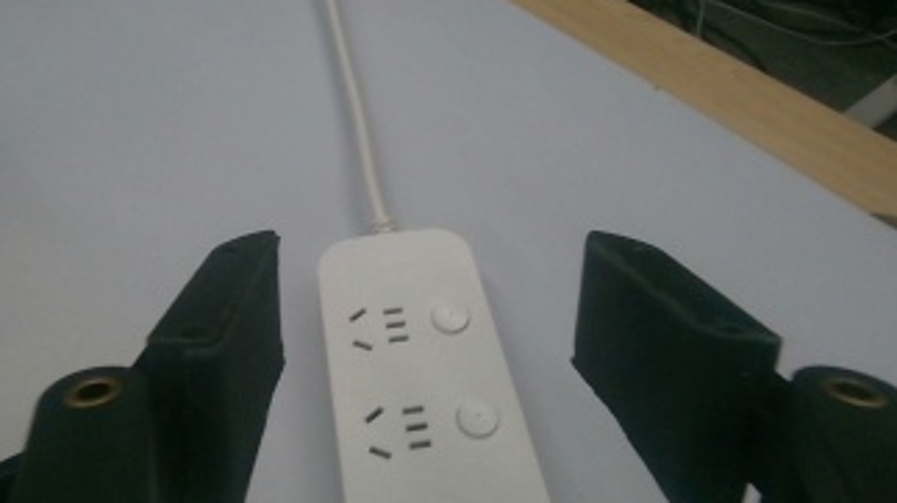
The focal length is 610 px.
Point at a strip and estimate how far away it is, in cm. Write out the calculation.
Pixel: (429, 432)
Edge pixels: (333, 417), (515, 395)
Size in pixels = sqrt((515 - 333)**2 + (417 - 395)**2) = 183 px
Physical size ~ 6.7 cm
Distance = focal length * physical size / size in pixels = 610 * 6.7 / 183 = 22.3 cm
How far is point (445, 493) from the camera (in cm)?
19.9
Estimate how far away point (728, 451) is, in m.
0.073
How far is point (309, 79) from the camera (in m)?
0.380
